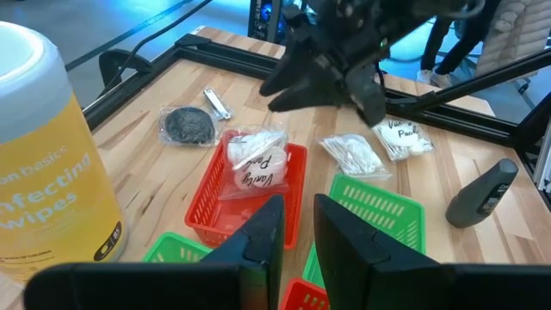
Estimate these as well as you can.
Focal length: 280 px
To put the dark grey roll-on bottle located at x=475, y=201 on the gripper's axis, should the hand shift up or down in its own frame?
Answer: down
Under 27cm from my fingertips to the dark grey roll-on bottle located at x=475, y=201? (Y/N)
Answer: N
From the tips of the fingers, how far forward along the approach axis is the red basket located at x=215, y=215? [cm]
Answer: 20.3cm
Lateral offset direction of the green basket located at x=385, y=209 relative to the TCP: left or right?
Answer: right
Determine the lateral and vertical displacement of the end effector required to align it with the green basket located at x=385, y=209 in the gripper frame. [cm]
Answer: right by 12.6cm, then down by 12.7cm
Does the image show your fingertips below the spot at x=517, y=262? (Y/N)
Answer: N
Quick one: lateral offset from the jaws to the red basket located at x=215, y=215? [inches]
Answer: left by 3.4in
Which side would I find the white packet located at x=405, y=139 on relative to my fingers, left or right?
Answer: right
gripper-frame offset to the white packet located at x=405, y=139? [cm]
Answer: right by 20.6cm, then down by 7.6cm, then forward by 36.0cm
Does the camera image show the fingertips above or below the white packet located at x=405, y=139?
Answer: below
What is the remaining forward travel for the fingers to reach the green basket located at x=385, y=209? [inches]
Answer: 8.4in
